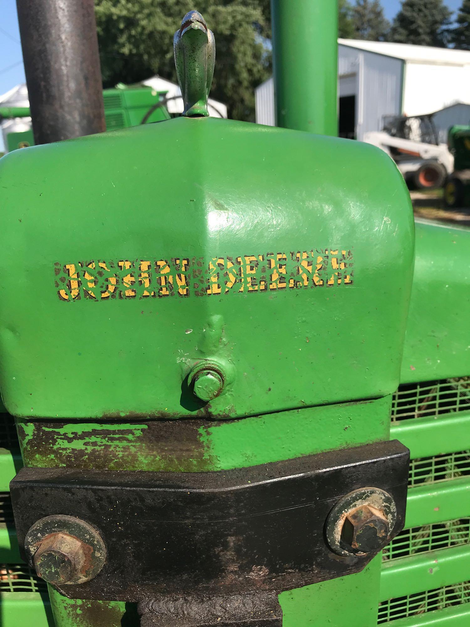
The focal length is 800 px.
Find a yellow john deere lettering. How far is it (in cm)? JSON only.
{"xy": [204, 276], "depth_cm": 44.7}
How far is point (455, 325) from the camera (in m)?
0.549
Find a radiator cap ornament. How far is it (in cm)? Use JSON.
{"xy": [194, 63], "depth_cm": 48.8}
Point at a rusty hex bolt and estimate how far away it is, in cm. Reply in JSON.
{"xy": [59, 558], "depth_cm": 46.9}
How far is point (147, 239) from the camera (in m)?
0.446
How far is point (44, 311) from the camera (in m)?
0.456
